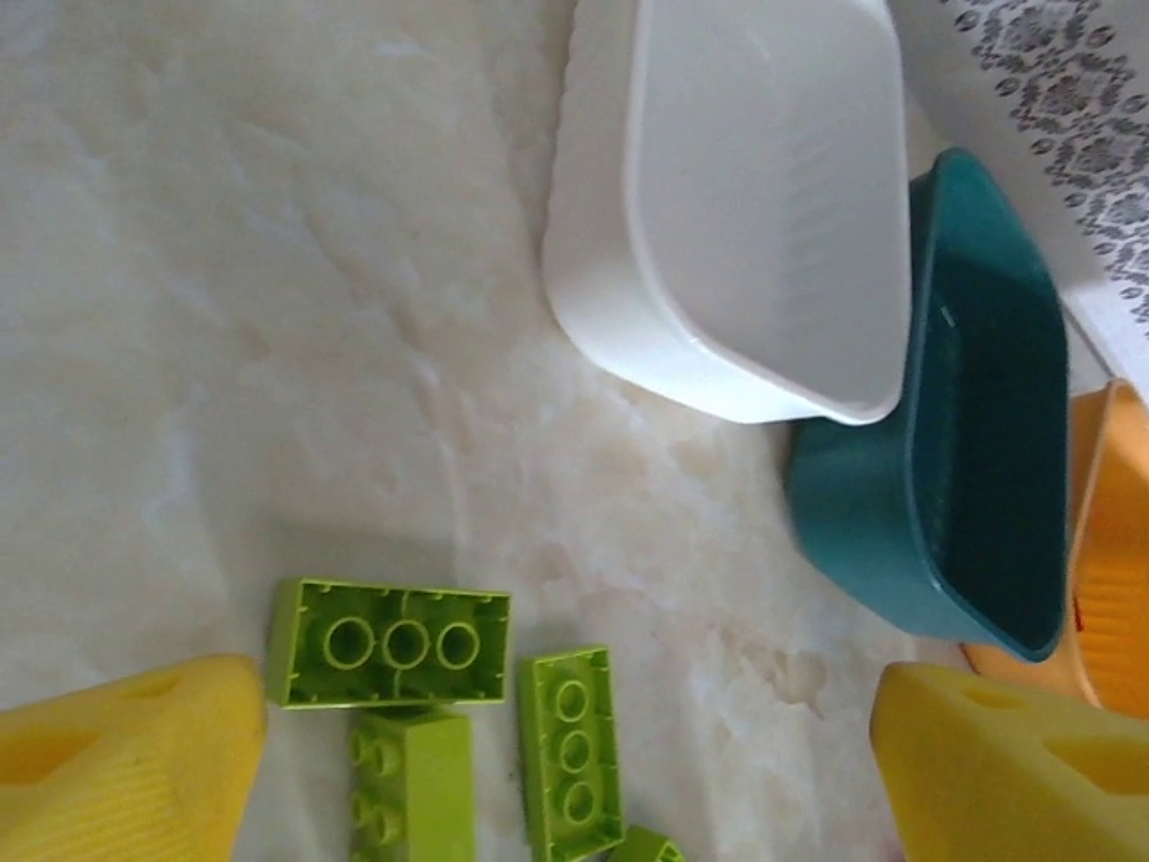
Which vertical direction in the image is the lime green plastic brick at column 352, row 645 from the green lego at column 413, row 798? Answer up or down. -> Up.
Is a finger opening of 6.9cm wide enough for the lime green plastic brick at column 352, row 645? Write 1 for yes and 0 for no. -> 1
